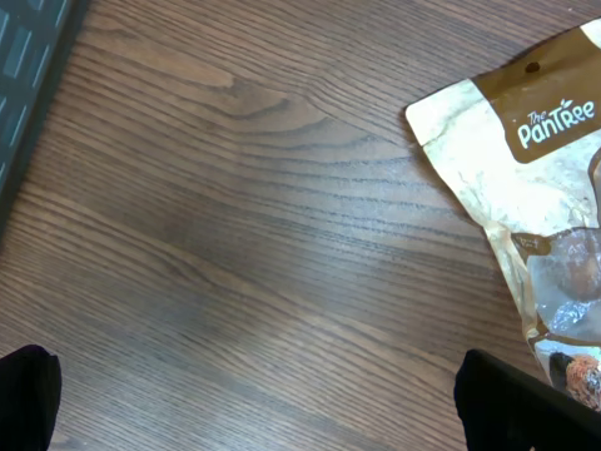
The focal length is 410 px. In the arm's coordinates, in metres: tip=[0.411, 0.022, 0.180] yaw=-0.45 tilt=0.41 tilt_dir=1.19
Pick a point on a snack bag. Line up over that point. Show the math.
Snack bag: at (531, 132)
Going straight down, the gripper lands at: (255, 264)
Offset right in the image ≈ 0.173 m
Offset up in the image ≈ 0.088 m
Image right, in the arm's axes = (cos(yaw), sin(yaw)) = (cos(-0.45), sin(-0.45)) = (0.900, -0.435)
Image up, in the arm's axes = (-sin(yaw), cos(yaw)) = (0.435, 0.900)
Move = offset right × image right + offset up × image up = 0.173 × (0.900, -0.435) + 0.088 × (0.435, 0.900) = (0.194, 0.004) m
Target = tip + move = (0.411, 0.022) + (0.194, 0.004) = (0.605, 0.026) m
Length of the move = √(0.194² + 0.004²) = 0.194 m
Already lined up (within 0.02 m)? 0.194 ≥ 0.02, so no
